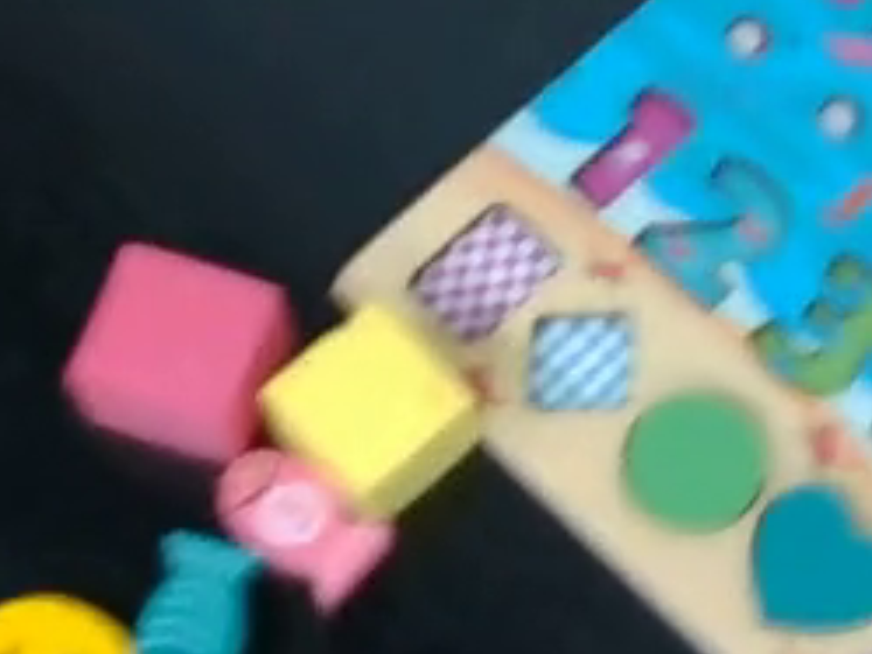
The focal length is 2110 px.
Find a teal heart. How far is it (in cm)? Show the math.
Pixel: (824, 557)
Opposite edges: (828, 491), (828, 631)
Size in the image = 631 − 491 = 140 px
Actual size ≈ 3.3 cm
Depth = focal length × actual size / size in the image = 2110 × 3.3 / 140 = 49.7 cm
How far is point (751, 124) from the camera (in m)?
0.535
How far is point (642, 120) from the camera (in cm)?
53.2
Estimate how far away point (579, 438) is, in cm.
50.4
